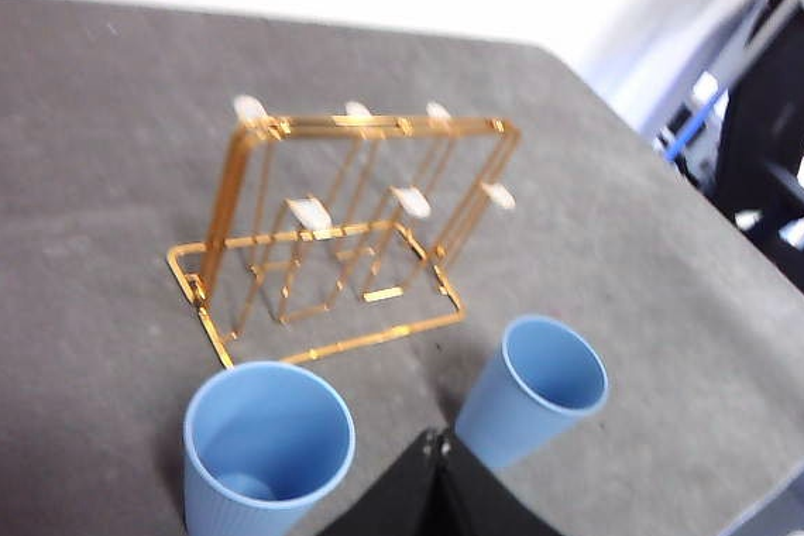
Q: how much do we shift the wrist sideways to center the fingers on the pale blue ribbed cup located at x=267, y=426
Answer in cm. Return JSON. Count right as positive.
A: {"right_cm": -10.0}
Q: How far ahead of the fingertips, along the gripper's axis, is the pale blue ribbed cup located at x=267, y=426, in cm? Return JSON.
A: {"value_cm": 21.8}
